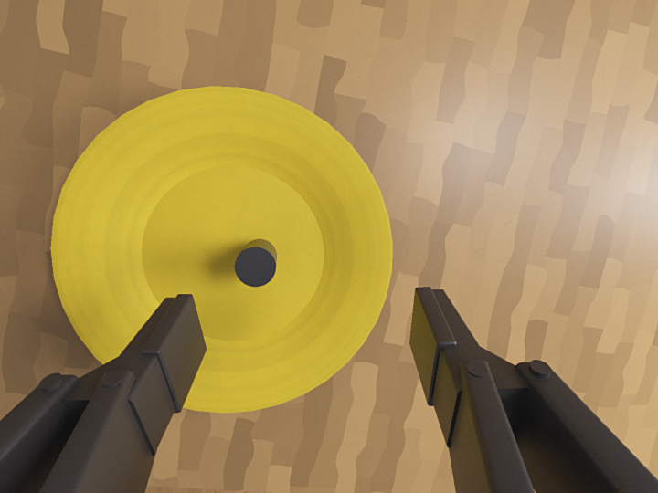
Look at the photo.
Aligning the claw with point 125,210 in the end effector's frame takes 11.6cm left and 0.0cm up.
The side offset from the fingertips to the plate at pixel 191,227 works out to 8.0cm left.
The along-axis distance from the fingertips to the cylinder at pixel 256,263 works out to 7.1cm.
